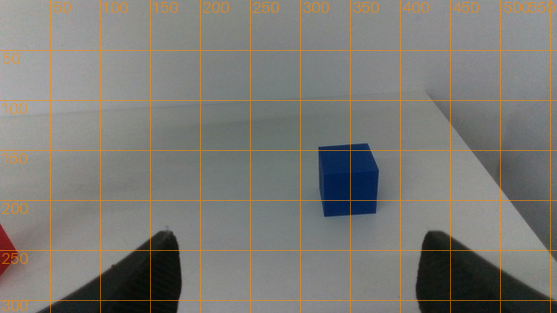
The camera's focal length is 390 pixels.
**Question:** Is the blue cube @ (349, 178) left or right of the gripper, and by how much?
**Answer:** 2.3 inches to the right

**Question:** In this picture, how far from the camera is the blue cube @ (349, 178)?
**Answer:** ~14.1 inches

